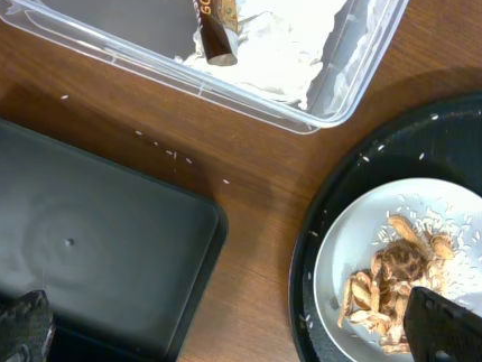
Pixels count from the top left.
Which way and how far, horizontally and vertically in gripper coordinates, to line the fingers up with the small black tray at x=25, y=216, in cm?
You'd move 19.9 centimetres to the left and 11.3 centimetres down.
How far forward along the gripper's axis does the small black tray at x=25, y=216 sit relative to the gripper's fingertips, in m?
0.226 metres ahead.
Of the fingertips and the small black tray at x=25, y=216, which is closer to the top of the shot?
The small black tray at x=25, y=216 is closer to the top edge than the fingertips.
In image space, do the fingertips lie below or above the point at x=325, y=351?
The fingertips appear above the point at x=325, y=351 in the image.
